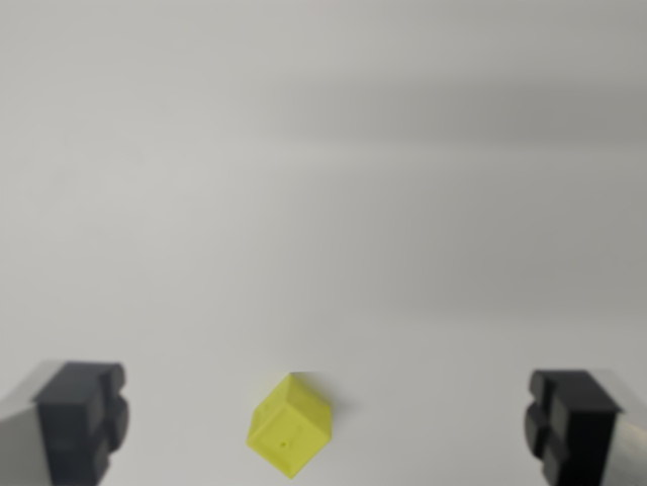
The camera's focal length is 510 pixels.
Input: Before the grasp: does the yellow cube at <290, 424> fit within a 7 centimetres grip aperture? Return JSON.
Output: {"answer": false}
